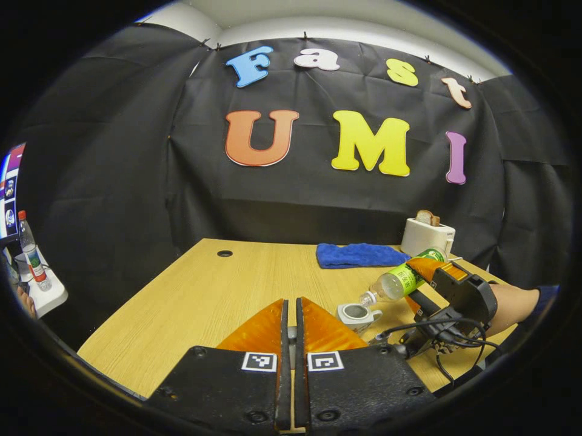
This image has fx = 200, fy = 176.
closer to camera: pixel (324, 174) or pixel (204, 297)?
pixel (204, 297)
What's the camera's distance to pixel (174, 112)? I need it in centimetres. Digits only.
65.7
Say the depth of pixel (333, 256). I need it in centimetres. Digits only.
58.4
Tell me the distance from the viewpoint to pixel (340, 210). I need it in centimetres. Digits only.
73.6
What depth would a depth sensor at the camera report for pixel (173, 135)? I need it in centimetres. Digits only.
68.0
